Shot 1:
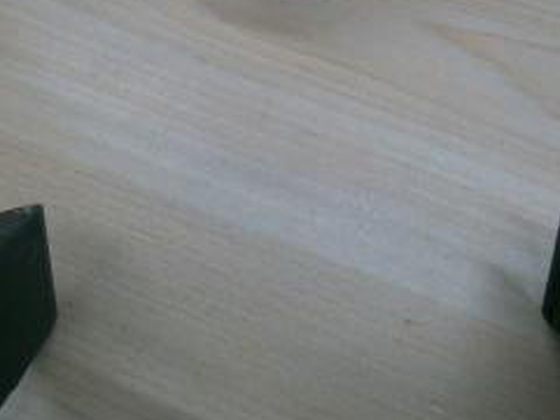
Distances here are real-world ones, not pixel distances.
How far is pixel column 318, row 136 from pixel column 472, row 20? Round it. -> About 6 centimetres
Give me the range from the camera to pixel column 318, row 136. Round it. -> About 11 centimetres
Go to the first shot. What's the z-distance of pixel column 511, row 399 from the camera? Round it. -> About 9 centimetres
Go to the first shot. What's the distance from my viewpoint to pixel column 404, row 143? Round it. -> About 12 centimetres
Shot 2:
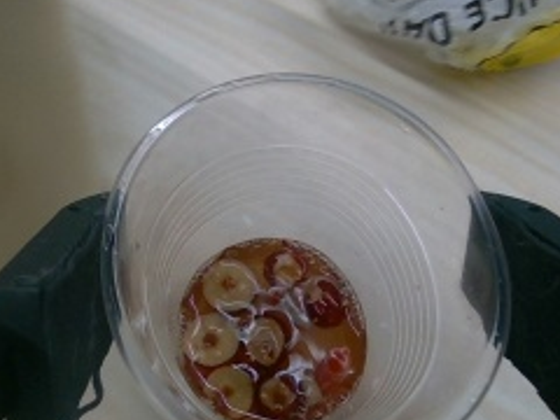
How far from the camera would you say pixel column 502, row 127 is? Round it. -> About 22 centimetres
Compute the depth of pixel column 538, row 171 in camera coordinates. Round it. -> About 21 centimetres
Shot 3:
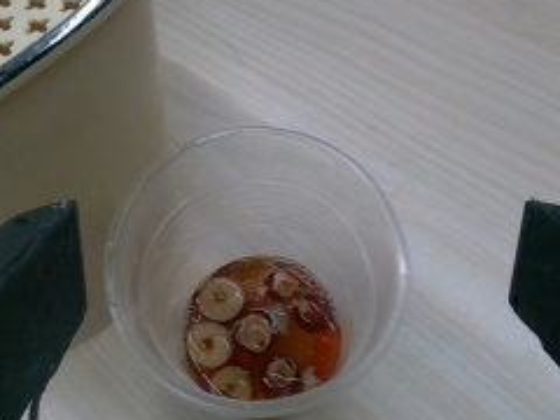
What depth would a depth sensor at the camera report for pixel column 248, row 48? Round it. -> About 29 centimetres
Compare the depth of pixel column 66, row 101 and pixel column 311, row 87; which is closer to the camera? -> Pixel column 66, row 101
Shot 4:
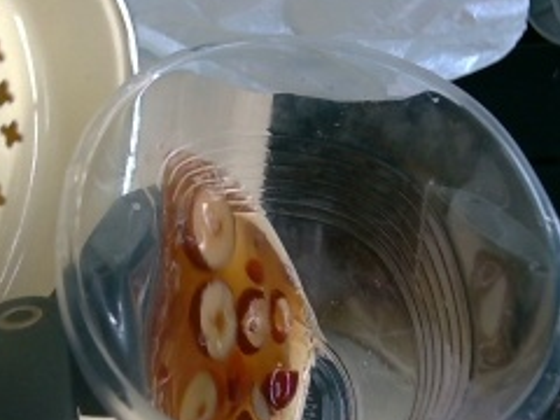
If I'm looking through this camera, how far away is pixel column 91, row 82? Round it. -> About 14 centimetres
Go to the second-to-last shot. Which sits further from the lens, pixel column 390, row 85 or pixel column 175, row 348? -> Pixel column 390, row 85
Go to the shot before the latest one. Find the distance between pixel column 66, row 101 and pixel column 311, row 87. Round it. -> About 17 centimetres
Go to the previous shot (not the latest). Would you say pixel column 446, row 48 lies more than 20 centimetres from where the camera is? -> Yes
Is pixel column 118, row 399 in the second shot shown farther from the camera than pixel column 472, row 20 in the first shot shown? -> Yes
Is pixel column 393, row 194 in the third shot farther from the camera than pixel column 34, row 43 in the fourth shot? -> Yes
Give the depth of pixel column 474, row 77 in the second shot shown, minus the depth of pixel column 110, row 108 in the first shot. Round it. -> 12 centimetres
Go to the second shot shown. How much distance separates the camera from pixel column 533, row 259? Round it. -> About 8 centimetres
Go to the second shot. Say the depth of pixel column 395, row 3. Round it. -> About 19 centimetres
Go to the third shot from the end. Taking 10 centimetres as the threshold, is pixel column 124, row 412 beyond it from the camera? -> Yes
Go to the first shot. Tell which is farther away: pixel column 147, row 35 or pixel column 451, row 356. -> Pixel column 147, row 35
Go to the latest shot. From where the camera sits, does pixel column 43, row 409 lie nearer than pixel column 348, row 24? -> Yes
